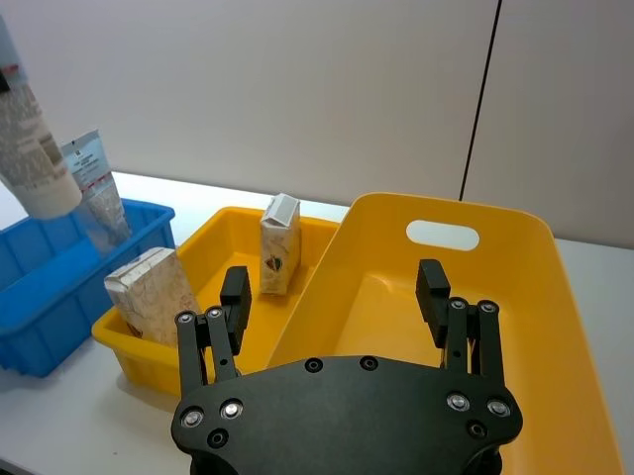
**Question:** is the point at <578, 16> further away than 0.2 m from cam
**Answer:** yes

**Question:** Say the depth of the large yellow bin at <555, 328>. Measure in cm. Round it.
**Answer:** ~29 cm

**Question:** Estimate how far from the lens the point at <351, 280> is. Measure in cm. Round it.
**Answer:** ~42 cm

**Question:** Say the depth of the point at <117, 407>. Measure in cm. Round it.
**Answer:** ~35 cm

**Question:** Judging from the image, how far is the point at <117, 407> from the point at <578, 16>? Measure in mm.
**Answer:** ~588 mm

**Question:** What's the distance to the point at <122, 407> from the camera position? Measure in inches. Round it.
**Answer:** ~14 in

